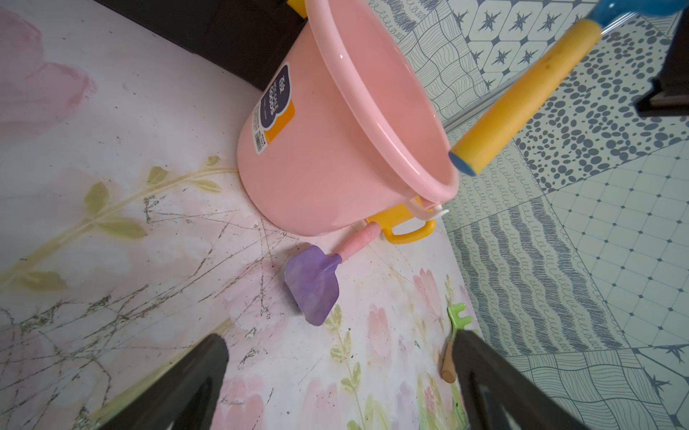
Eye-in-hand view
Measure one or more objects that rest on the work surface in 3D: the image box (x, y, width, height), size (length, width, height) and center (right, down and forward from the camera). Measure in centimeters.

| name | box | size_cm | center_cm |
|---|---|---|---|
| purple toy shovel | [285, 222, 96, 104] | [16.7, 7.0, 2.0] | [-1.2, 6.0, 32.8] |

